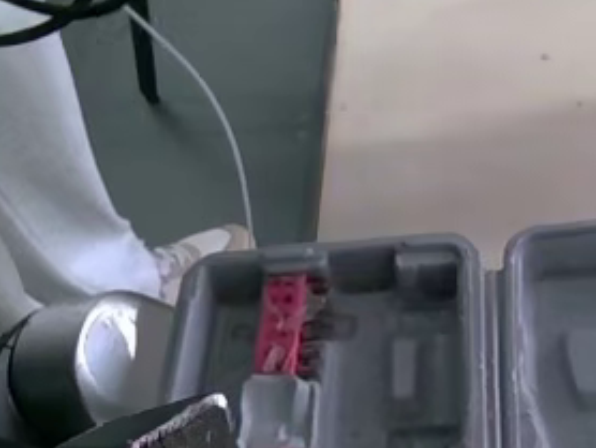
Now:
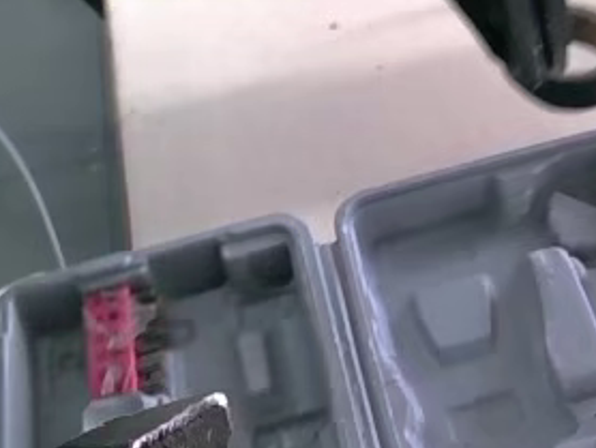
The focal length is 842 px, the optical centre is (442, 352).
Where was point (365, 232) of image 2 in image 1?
[532, 265]
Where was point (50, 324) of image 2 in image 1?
[232, 295]
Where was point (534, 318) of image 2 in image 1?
out of view
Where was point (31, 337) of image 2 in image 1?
[213, 304]
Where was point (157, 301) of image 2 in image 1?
[328, 293]
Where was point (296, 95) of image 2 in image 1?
[495, 119]
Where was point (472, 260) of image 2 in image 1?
out of view
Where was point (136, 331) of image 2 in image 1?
[304, 317]
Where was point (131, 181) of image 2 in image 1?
[329, 175]
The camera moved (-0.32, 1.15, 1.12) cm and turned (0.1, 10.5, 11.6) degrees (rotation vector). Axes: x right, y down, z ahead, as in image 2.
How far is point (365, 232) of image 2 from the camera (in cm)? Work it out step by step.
Same point in image 1: (532, 265)
Lens distortion: small
Corrected for the turn = (532, 265) rotated by (-0.1, -10.5, -11.6) degrees = (359, 266)
Disparity in y = 266 − 232 = 34 px
Pixels from centre = 266 − 352 = -86 px
Depth = (focal length × move down − pixels from centre × move ahead) / disparity = (842 × 1.15 − (-86) × 1.12) / 34 = (968.3 − (-96.32)) / 34 = 1064.62 / 34 = 31.3 cm
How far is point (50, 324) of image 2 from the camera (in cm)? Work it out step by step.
Same point in image 1: (232, 295)
Lens distortion: small
Corrected for the turn = (232, 295) rotated by (-0.1, -10.5, -11.6) degrees = (52, 355)
Disparity in y = 355 − 324 = 31 px
Pixels from centre = 355 − 352 = 3 px
Depth = (focal length × move down − pixels from centre × move ahead) / disparity = (842 × 1.15 − 3 × 1.12) / 31 = (968.3 − 3.36) / 31 = 964.94 / 31 = 31.1 cm
